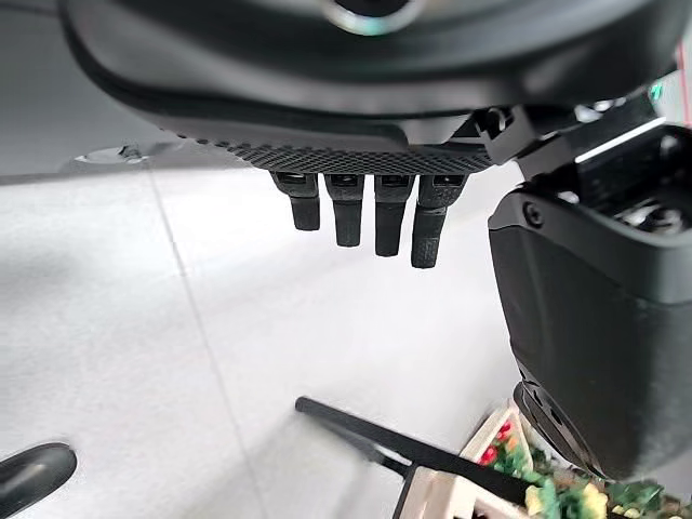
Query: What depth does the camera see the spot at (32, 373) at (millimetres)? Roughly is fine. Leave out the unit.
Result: 418
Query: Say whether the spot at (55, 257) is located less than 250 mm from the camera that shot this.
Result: nope
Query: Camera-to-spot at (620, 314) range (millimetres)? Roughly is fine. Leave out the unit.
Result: 50
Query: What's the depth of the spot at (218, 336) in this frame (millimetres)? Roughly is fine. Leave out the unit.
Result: 582
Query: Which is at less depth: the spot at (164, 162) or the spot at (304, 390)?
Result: spot at (164, 162)
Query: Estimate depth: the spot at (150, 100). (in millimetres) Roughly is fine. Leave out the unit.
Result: 51
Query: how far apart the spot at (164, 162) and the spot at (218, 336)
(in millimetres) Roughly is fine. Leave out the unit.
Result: 302
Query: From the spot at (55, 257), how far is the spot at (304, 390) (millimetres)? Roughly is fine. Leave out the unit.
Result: 475
